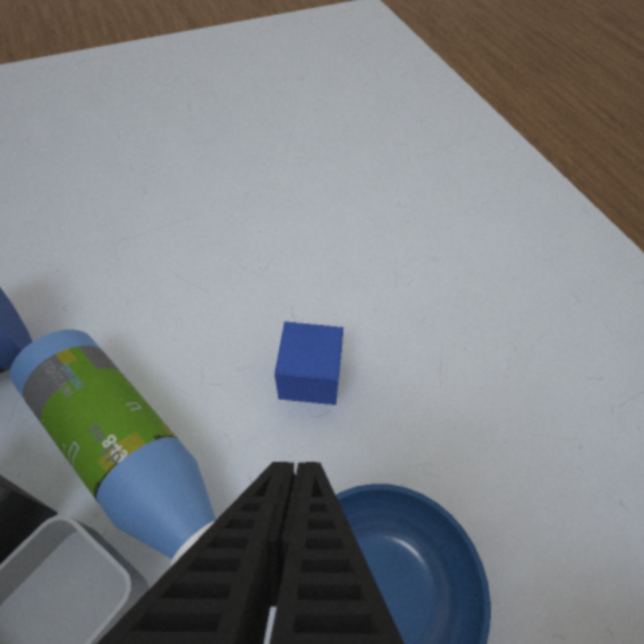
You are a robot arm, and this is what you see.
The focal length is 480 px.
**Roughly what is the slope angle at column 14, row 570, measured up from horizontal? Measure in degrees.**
90°

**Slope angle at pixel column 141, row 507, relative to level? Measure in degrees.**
31°

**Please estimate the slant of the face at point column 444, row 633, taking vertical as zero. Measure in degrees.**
54°

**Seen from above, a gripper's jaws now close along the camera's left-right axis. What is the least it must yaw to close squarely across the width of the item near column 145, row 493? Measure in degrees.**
45°

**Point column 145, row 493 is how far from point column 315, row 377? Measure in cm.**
10 cm

